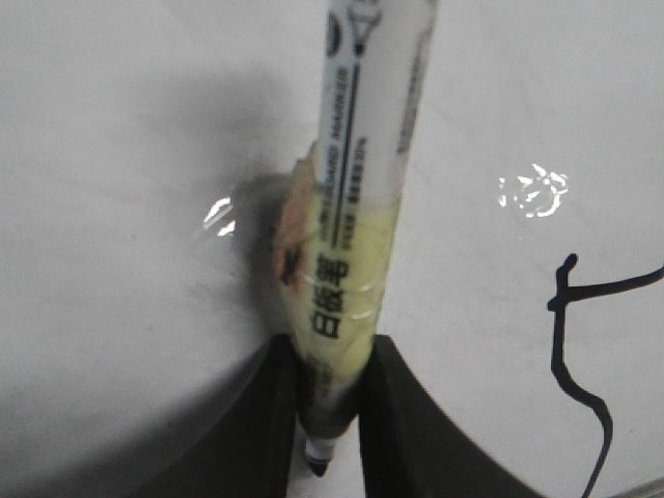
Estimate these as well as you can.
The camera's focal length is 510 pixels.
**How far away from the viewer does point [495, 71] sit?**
Approx. 13.4 cm

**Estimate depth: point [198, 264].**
Approx. 11.5 cm

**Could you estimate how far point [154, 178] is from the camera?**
Approx. 10.8 cm

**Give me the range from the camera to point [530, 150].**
Approx. 14.3 cm

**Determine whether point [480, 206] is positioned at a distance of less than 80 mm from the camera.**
Nope

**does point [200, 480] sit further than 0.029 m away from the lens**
Yep

